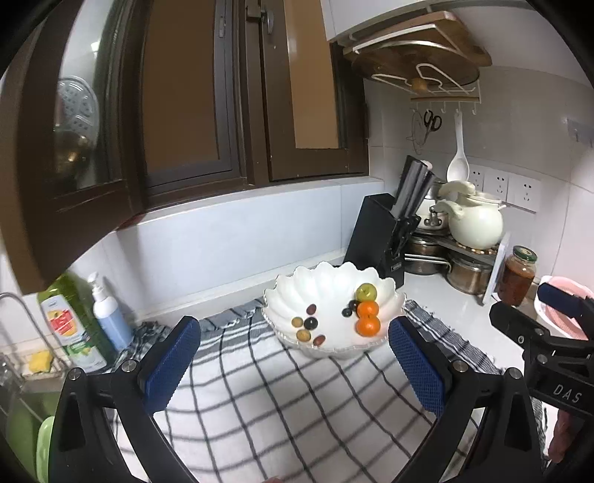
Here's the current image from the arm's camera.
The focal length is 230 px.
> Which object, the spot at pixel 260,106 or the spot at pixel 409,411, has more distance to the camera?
the spot at pixel 260,106
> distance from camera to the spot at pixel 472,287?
46.5 centimetres
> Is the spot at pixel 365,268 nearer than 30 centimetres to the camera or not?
no
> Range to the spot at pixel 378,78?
40.1 centimetres
